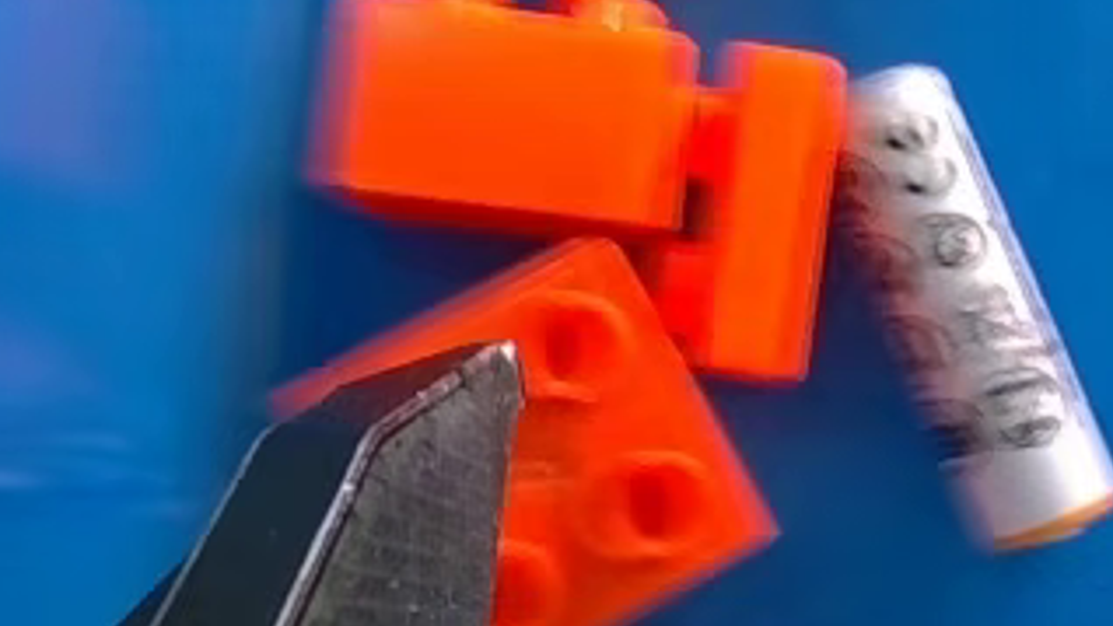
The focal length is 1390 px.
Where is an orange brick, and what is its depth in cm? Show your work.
Pixel: (771, 204)
Edge pixels: (720, 376), (771, 47)
Size in the image = √((771 − 720)² + (376 − 47)²) = 333 px
Physical size ≈ 3.2 cm
Distance = focal length × physical size / size in the image = 1390 × 3.2 / 333 = 13.4 cm
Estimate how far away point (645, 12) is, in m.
0.134
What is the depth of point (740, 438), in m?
0.144
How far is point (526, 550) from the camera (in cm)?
12.3
